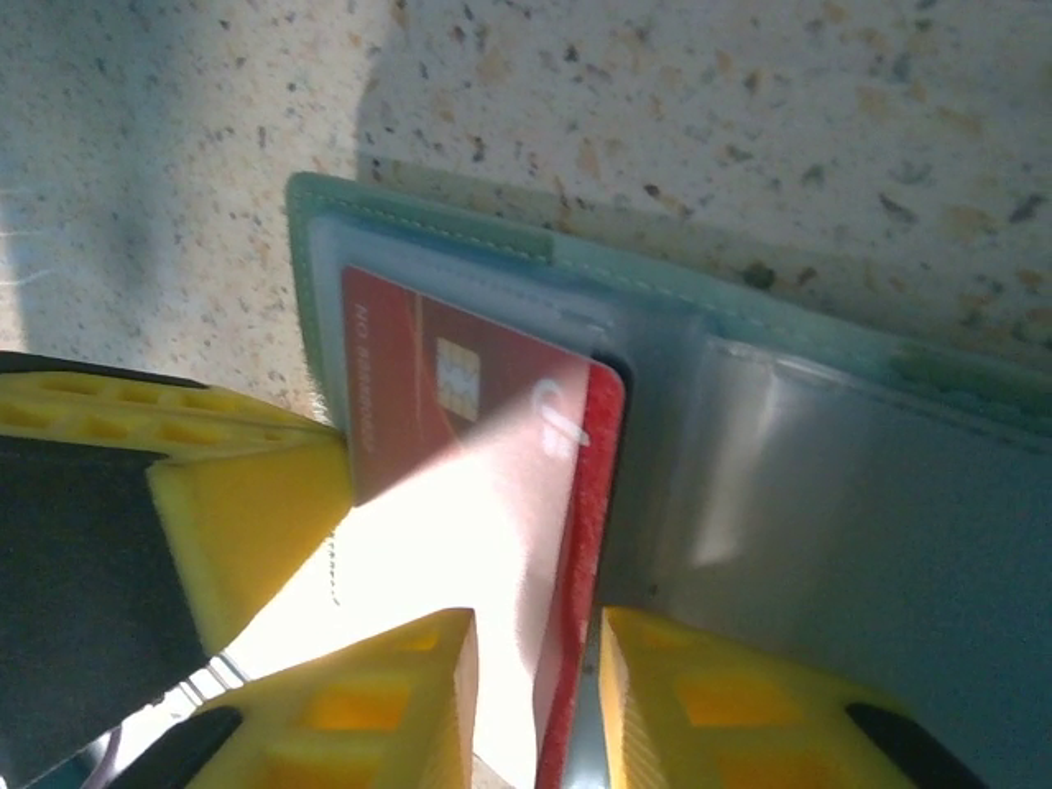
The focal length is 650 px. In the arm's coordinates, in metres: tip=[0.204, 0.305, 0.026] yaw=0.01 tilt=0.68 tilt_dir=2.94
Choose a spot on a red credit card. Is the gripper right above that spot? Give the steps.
Red credit card: pixel (479, 413)
Spot straight below the gripper: (556, 623)
Error right in the image ≈ -0.013 m
Error up in the image ≈ 0.031 m
Image right, in the arm's axes = (cos(yaw), sin(yaw)) = (cos(0.01), sin(0.01)) = (1.000, 0.010)
Image up, in the arm's axes = (-sin(yaw), cos(yaw)) = (-0.010, 1.000)
Move = error right × image right + error up × image up = -0.013 × (1.000, 0.010) + 0.031 × (-0.010, 1.000) = (-0.013, 0.031) m
New position = tip + move = (0.204, 0.305) + (-0.013, 0.031) = (0.191, 0.336) m
Distance to move = √((-0.013)² + 0.031²) = 0.034 m
Lined up (within 0.02 m)? 0.034 ≥ 0.02, so no
